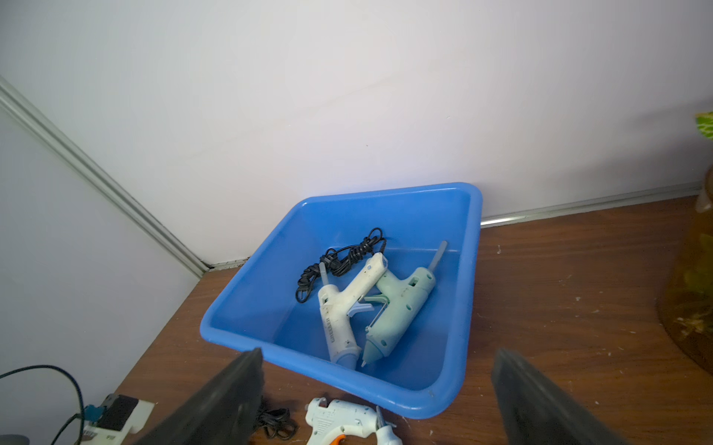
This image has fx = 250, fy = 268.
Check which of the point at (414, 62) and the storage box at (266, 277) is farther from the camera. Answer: the storage box at (266, 277)
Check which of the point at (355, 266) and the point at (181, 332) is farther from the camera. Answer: the point at (181, 332)
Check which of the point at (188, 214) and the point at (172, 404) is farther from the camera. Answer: the point at (188, 214)
